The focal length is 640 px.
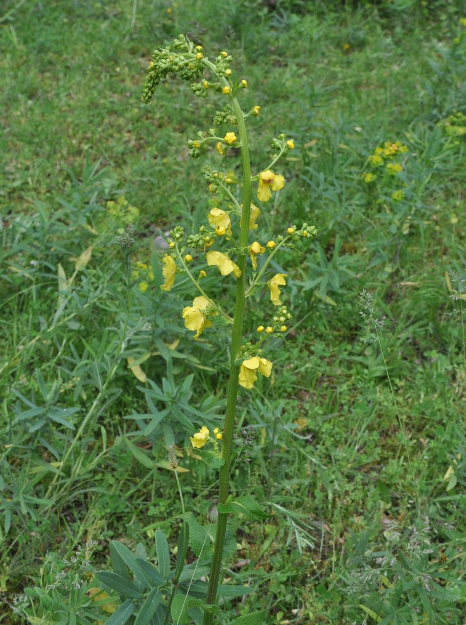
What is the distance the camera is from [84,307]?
291cm

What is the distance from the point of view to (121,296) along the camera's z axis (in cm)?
297

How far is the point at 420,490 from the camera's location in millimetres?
2518

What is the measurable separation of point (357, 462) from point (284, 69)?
11.5 ft

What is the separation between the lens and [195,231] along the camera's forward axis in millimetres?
3052

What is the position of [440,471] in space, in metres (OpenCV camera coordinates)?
(0.85, 0.65, 2.60)

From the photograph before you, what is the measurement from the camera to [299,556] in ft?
7.57

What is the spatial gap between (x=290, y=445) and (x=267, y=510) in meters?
0.38

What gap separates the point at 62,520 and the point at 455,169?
312 centimetres

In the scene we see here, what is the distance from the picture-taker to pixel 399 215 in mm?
3410

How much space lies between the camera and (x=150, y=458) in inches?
103

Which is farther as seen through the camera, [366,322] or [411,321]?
[411,321]

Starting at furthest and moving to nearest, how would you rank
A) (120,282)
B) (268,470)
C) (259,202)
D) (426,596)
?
1. (259,202)
2. (120,282)
3. (268,470)
4. (426,596)

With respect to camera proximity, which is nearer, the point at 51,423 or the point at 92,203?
the point at 51,423

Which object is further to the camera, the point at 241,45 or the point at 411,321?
the point at 241,45

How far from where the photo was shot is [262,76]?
193 inches

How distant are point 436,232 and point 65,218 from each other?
6.91 feet

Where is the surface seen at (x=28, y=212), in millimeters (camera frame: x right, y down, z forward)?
(-1236, -602, 3839)

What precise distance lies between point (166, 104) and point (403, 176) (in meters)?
1.97

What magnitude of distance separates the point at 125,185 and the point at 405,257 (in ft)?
5.83

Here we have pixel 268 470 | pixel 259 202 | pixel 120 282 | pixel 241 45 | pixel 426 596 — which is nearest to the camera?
pixel 426 596

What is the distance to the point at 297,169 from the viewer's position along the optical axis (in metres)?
4.07

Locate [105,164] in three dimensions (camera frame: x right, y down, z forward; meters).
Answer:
(-0.85, -0.99, 4.25)
